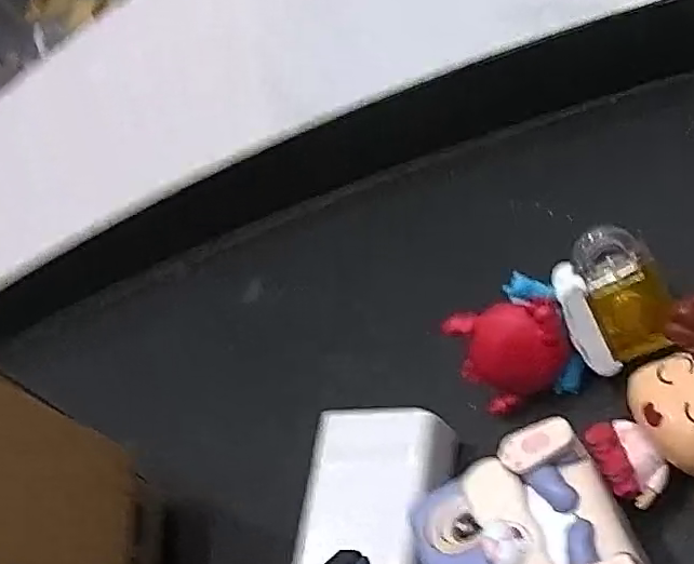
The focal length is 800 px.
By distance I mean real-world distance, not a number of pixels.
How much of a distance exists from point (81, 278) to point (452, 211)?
0.570ft

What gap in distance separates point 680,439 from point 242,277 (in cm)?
18.8

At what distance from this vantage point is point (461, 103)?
0.894 feet

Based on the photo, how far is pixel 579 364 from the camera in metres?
0.206

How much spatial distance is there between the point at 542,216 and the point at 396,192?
0.197 feet

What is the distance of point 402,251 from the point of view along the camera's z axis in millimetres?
271

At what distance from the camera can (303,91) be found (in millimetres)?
374

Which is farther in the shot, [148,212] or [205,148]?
[205,148]

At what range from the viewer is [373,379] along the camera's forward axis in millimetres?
247

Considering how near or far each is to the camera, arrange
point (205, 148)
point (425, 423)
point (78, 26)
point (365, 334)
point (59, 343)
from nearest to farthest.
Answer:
point (425, 423) → point (365, 334) → point (59, 343) → point (205, 148) → point (78, 26)

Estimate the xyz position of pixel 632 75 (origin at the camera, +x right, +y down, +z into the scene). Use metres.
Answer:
(0.094, -0.072, 0.256)

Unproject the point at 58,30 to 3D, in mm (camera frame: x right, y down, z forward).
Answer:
(-553, -469, 1394)

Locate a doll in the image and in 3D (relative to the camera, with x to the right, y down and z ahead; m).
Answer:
(688, 425), at (0.073, 0.030, 0.161)

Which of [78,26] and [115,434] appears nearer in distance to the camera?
[115,434]

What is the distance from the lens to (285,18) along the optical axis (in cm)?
42.8

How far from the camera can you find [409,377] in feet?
0.791

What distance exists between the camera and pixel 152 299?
1.087ft

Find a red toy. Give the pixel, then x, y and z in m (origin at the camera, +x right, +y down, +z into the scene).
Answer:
(515, 349), at (0.042, 0.017, 0.201)

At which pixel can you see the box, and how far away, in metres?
[0,484], 0.195 metres

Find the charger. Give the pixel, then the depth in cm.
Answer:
(365, 489), 20.4 cm

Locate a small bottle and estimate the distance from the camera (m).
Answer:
[617,300], 0.191 m

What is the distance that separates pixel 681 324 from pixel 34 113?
1.686 ft
